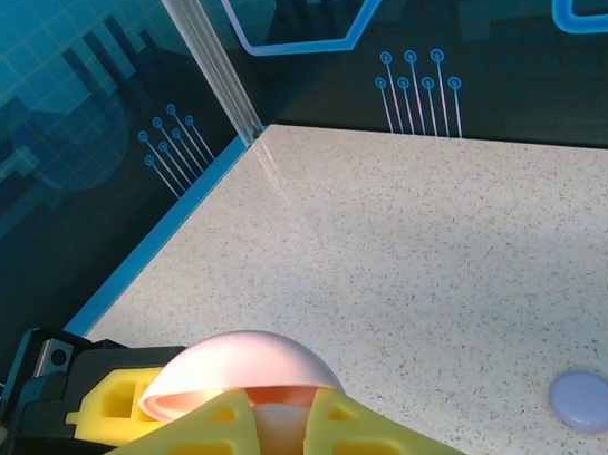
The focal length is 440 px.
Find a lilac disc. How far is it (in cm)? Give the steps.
Pixel: (585, 400)
Opposite edges: (571, 426), (599, 377)
Apparent size = √((599 − 571)² + (426 − 377)²) = 56 px
Actual size ≈ 4.7 cm
Distance from the camera = focal length × actual size ÷ apparent size = 440 × 4.7 ÷ 56 = 36.9 cm
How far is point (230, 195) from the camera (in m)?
0.764
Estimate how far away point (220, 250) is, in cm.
67.8
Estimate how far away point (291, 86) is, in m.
0.756
